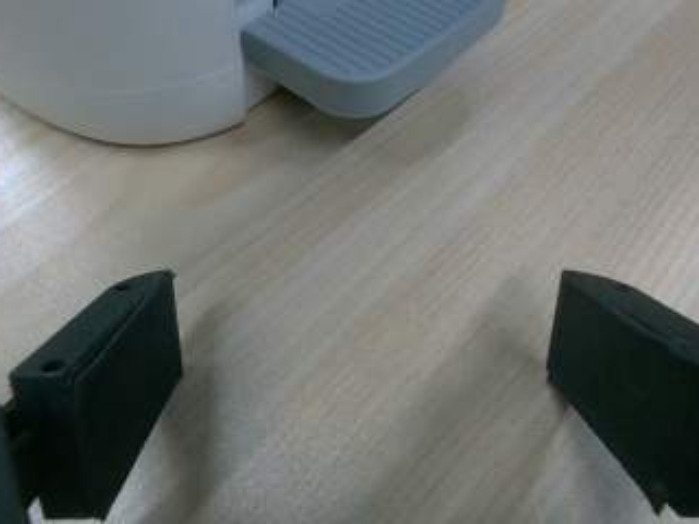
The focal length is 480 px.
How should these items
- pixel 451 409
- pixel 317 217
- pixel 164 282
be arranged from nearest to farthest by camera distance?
pixel 164 282, pixel 451 409, pixel 317 217

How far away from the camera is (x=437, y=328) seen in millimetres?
113

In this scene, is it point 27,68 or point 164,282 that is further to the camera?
point 27,68

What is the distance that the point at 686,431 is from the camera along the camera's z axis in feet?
0.209

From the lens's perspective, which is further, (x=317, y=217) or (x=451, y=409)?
(x=317, y=217)

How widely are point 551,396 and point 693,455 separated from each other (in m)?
0.044

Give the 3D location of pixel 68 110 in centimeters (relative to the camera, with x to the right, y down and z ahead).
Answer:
(-7.5, -4.0, 12.2)

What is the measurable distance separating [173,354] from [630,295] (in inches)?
3.18

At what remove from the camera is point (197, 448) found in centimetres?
9.7

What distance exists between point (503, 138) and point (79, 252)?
0.123m

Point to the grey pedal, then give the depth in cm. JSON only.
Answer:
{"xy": [368, 49], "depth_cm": 11.0}

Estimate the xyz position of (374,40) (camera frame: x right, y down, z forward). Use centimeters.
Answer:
(0.6, -5.2, 11.2)

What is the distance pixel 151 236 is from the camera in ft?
0.396

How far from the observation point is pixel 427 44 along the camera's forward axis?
11.2 cm

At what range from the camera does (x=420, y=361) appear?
10.9 cm

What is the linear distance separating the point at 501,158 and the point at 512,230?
0.025 meters

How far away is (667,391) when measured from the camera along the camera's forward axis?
6.6 centimetres

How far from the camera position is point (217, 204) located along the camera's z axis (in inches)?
5.00
